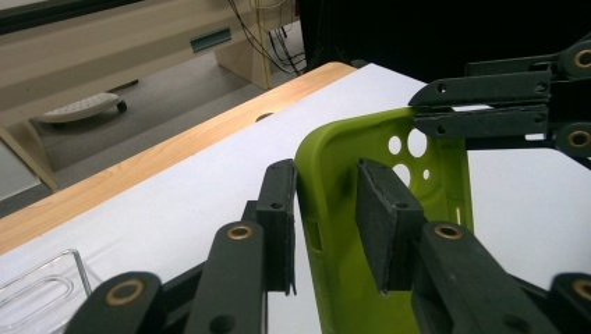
Say the depth of the surface at (273, 208). Report lengths in millimeters. No need to be exact. Return JSON. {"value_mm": 72}
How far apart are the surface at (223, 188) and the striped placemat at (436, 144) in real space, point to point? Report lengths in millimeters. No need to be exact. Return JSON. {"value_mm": null}
Give an estimate of the distance between the surface at (501, 258) and the case at (335, 277). Report lengths in millimeters. No need to be exact. Return JSON. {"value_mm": 269}
Let me know the depth of the surface at (365, 22). Report lengths in millimeters. No need to be exact. Return JSON. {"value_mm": 1400}
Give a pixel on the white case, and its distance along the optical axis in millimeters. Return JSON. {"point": null, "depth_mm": null}
